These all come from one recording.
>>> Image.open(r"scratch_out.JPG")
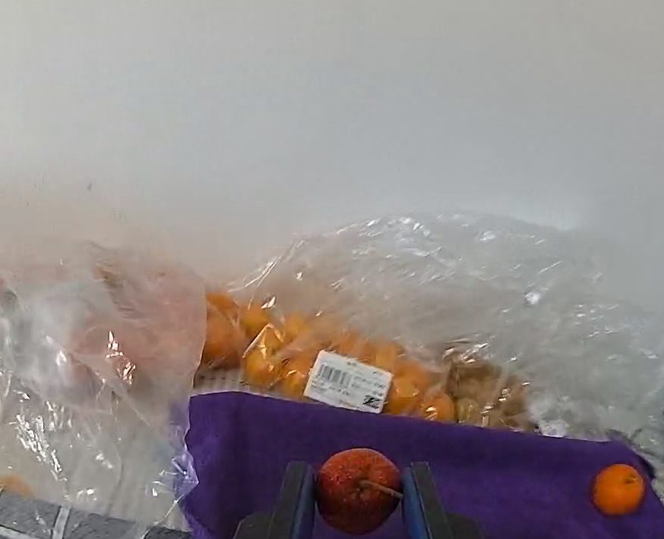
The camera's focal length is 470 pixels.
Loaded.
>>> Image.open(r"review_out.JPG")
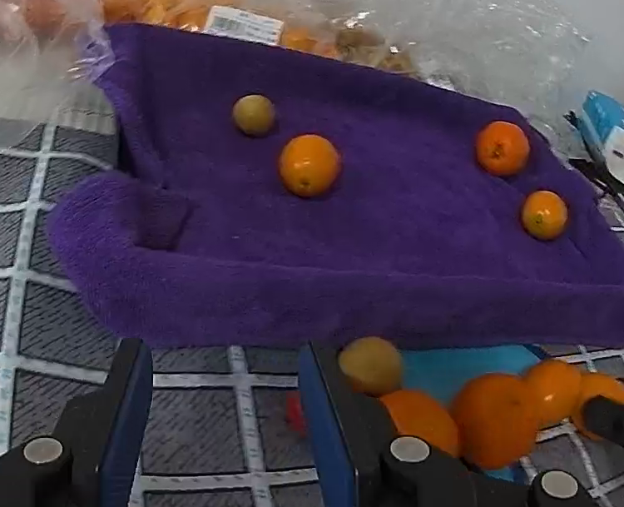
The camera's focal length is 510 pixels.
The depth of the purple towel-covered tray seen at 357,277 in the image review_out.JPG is 8 inches.
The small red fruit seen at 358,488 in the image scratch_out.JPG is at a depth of 4 inches.
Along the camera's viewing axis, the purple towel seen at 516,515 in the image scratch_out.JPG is 11 inches out.
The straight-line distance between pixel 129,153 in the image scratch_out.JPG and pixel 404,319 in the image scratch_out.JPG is 11 inches.
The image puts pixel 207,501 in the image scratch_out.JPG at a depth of 8 inches.
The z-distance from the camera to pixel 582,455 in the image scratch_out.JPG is 12 inches.
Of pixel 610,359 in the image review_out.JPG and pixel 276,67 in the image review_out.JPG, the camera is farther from pixel 276,67 in the image review_out.JPG.
